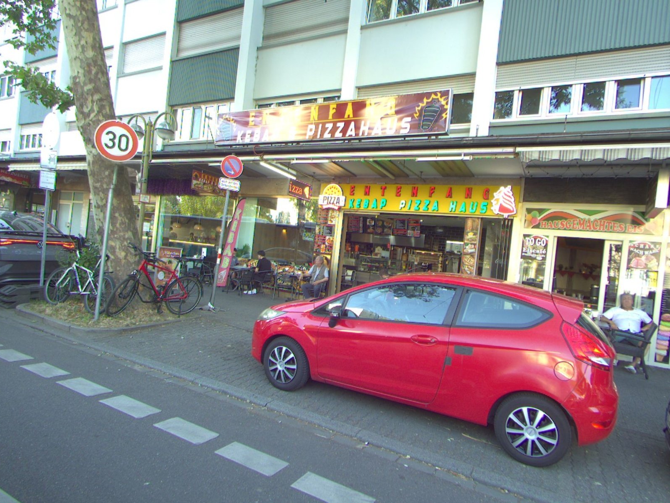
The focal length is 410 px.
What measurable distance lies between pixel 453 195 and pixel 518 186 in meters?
1.36

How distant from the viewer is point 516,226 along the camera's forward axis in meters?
8.90

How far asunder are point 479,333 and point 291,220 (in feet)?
29.2

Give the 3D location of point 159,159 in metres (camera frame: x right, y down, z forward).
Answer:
(-4.92, -2.47, 11.60)

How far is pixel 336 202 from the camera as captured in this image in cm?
1102

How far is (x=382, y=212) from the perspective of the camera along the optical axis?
10432 millimetres

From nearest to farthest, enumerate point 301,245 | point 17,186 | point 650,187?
1. point 650,187
2. point 301,245
3. point 17,186

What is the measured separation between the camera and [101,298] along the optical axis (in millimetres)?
6500

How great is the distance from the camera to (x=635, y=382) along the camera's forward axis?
6299mm

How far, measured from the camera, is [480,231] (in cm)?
945

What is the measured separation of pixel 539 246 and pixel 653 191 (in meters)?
2.10

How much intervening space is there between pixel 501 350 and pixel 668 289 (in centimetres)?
615

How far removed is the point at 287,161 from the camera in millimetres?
9512

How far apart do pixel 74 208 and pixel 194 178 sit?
9.82m

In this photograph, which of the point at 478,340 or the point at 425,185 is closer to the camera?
the point at 478,340

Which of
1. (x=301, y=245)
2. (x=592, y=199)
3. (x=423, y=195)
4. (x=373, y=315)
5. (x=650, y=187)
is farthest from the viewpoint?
(x=301, y=245)

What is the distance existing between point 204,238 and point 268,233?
710 centimetres

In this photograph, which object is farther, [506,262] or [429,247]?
[429,247]

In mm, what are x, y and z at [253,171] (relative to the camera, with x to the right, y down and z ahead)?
(-2322, -2174, 11709)

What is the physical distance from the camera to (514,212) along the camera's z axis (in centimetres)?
884

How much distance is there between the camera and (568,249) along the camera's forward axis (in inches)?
508

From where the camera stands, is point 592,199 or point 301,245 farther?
point 301,245

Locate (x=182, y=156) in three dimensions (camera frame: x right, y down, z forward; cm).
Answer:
(-417, -248, 1132)
